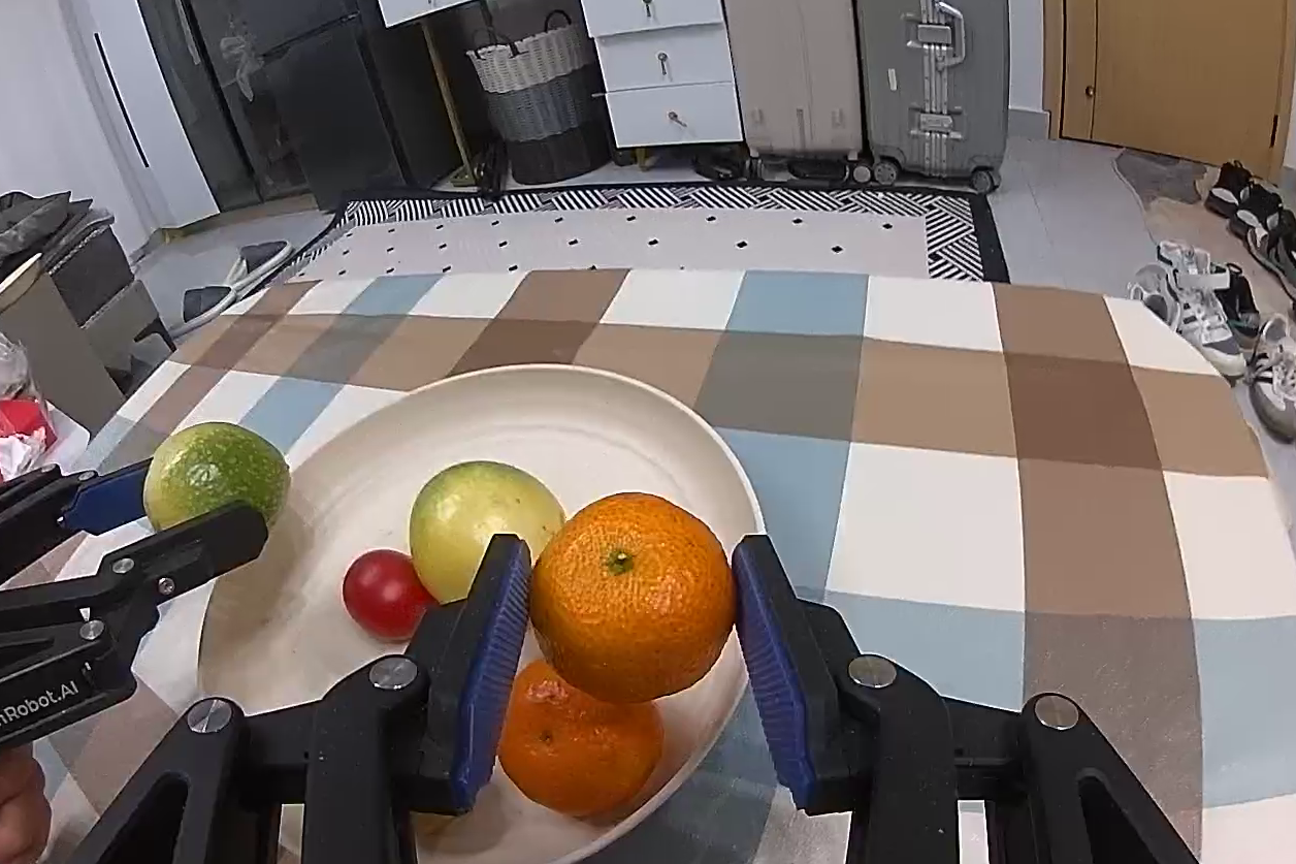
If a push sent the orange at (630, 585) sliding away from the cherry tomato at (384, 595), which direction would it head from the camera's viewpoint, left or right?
Right
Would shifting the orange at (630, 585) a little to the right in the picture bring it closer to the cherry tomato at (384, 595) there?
No
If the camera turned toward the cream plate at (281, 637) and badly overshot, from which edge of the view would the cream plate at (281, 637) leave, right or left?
Right
